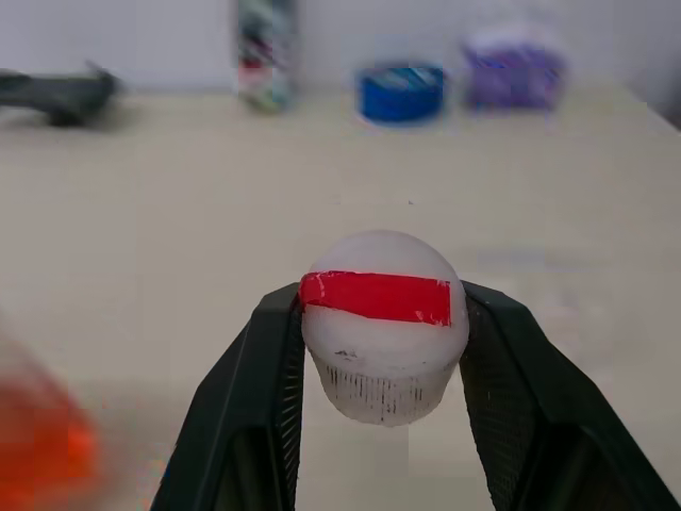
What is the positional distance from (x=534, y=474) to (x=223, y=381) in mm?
49

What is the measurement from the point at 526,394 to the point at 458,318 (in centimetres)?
1.9

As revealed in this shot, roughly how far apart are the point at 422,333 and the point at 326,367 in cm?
2.0

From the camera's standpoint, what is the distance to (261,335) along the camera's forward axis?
0.070 metres

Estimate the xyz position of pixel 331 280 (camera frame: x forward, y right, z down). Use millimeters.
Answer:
(81, -1, 5)

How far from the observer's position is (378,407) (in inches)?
3.11

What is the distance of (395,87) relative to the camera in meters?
0.523

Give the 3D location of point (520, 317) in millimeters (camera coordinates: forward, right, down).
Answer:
(73, 32, 11)

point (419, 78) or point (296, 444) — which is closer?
point (296, 444)

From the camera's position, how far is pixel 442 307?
76 mm

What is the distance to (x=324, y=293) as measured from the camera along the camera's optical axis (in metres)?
0.080

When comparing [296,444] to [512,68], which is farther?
[512,68]

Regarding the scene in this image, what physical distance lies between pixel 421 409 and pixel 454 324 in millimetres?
19

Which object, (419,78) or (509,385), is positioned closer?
(509,385)

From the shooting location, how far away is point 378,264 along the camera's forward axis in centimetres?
8.1

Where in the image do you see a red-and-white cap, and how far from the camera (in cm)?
[382, 357], 7.4 cm

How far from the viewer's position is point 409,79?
0.576 m

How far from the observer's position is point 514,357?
6.5 cm
